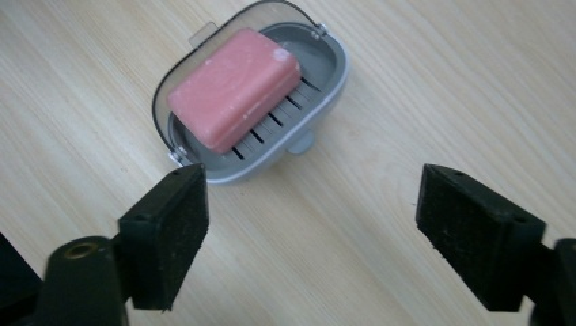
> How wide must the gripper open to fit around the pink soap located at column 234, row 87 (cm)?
5.0 cm
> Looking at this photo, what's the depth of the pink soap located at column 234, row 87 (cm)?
17.6 cm
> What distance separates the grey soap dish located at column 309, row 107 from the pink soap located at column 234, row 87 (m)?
0.047 m
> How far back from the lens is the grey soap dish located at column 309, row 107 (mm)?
183 mm
